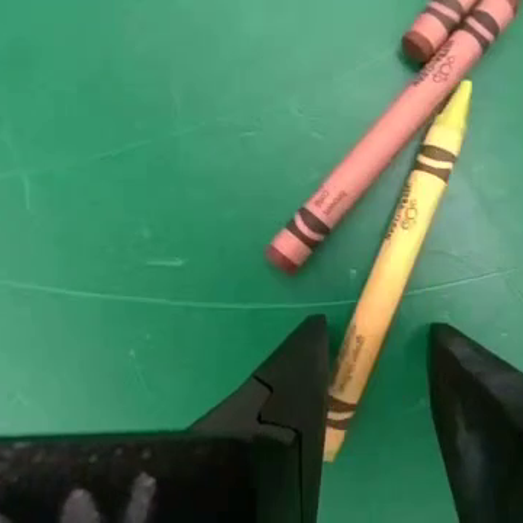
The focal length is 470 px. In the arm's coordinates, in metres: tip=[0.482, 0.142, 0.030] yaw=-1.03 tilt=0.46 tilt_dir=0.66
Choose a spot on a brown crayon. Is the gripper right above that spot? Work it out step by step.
Brown crayon: pixel (385, 138)
Going straight down, the gripper lands at: (378, 343)
Error right in the picture ≈ 0.001 m
Error up in the picture ≈ 0.045 m
Picture right, in the arm's axes = (cos(yaw), sin(yaw)) = (cos(-1.03), sin(-1.03)) = (0.515, -0.857)
Picture up, in the arm's axes = (-sin(yaw), cos(yaw)) = (0.857, 0.515)
Move = error right × picture right + error up × picture up = 0.001 × (0.515, -0.857) + 0.045 × (0.857, 0.515) = (0.039, 0.022) m
Goal = tip + move = (0.482, 0.142) + (0.039, 0.022) = (0.521, 0.164) m
Length of the move = √(0.039² + 0.022²) = 0.045 m
Lined up (within 0.02 m)? 0.045 ≥ 0.02, so no
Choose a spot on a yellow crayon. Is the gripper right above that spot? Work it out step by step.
Yellow crayon: pixel (394, 262)
Going straight down, the gripper lands at: (378, 343)
Error right in the picture ≈ 0.003 m
Error up in the picture ≈ 0.018 m
Picture right, in the arm's axes = (cos(yaw), sin(yaw)) = (cos(-1.03), sin(-1.03)) = (0.515, -0.857)
Picture up, in the arm's axes = (-sin(yaw), cos(yaw)) = (0.857, 0.515)
Move = error right × picture right + error up × picture up = 0.003 × (0.515, -0.857) + 0.018 × (0.857, 0.515) = (0.017, 0.007) m
Goal = tip + move = (0.482, 0.142) + (0.017, 0.007) = (0.499, 0.149) m
Length of the move = √(0.017² + 0.007²) = 0.018 m
Lined up (within 0.02 m)? 0.018 < 0.02, so yes
